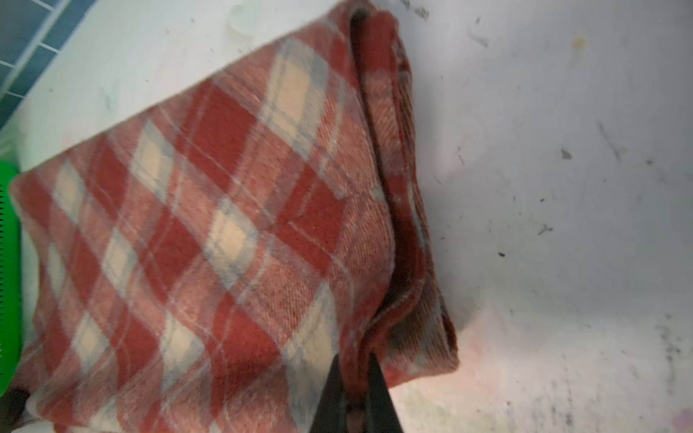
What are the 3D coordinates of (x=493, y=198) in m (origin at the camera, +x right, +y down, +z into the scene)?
(0.070, -0.013, 0.120)

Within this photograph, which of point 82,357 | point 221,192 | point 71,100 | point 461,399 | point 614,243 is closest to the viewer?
point 614,243

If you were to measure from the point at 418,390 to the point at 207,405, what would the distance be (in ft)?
0.43

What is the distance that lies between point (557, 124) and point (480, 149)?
3.2 cm

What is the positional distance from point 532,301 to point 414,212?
0.218 ft

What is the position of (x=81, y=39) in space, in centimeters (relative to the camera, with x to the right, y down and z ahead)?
(-31.4, -20.3, 28.3)

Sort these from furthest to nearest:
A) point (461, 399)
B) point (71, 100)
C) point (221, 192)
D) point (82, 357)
point (71, 100)
point (82, 357)
point (221, 192)
point (461, 399)

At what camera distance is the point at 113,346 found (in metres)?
0.21

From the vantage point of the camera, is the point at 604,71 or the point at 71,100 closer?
the point at 604,71

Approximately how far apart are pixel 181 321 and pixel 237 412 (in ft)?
0.25

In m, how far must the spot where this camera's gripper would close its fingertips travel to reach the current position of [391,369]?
0.03

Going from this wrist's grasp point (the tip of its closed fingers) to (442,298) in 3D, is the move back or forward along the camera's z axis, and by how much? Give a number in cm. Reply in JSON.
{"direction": "forward", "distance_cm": 3.4}

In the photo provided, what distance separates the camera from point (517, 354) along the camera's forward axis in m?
0.12

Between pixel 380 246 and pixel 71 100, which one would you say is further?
pixel 71 100

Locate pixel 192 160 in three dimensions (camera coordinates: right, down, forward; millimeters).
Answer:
(-108, -41, 164)

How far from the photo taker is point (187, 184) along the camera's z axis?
167mm

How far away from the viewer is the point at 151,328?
0.19m

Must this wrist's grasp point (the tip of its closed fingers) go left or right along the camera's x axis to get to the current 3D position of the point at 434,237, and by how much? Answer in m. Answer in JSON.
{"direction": "right", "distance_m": 0.045}

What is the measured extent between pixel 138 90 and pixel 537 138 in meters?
0.33

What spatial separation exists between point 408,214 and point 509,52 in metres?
0.09

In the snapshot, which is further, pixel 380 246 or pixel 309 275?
pixel 309 275

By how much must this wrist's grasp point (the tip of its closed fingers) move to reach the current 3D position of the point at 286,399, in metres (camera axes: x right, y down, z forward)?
(-0.035, 0.039, 0.039)

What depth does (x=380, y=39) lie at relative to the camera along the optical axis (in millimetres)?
118

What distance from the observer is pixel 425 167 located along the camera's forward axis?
5.20 inches

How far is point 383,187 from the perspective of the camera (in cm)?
12.0

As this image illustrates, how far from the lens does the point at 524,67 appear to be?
0.12 m

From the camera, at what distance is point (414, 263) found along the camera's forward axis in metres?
0.12
